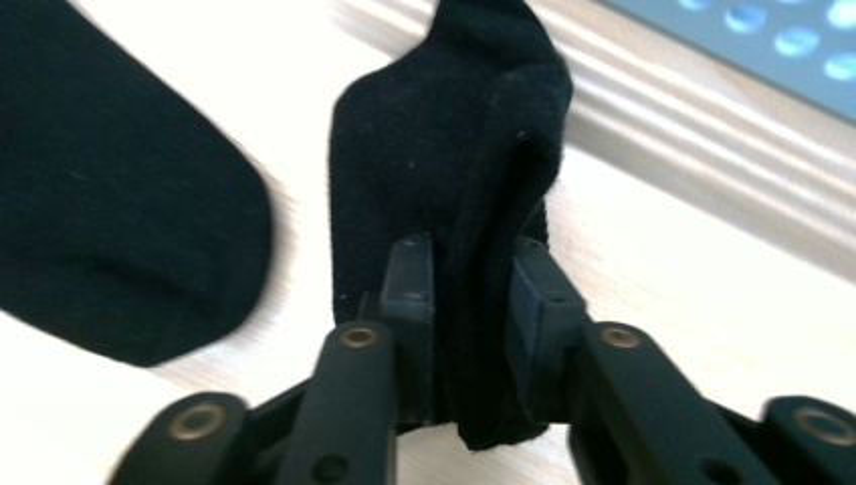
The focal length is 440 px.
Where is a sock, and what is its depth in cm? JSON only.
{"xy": [134, 207], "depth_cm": 12.2}
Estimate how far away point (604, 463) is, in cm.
6.3
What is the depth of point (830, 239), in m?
0.139
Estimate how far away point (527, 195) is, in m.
0.092
